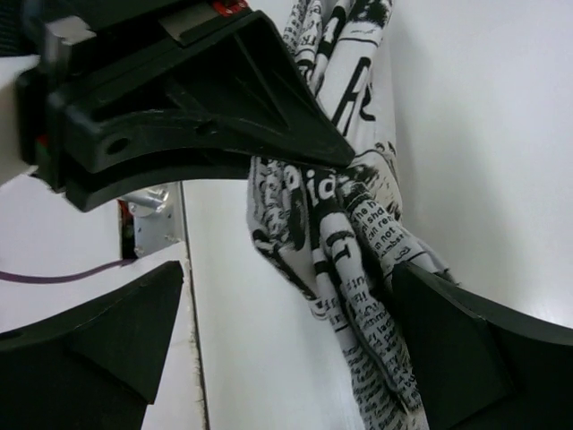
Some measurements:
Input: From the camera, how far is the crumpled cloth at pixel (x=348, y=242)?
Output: 5.5 in
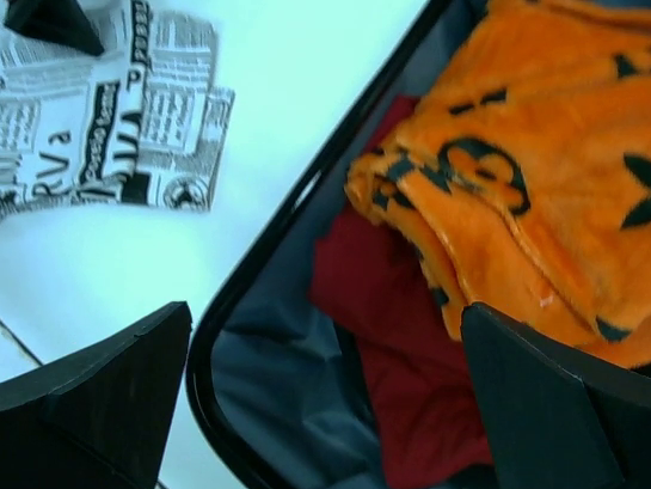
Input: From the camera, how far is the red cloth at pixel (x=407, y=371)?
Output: 13.1 in
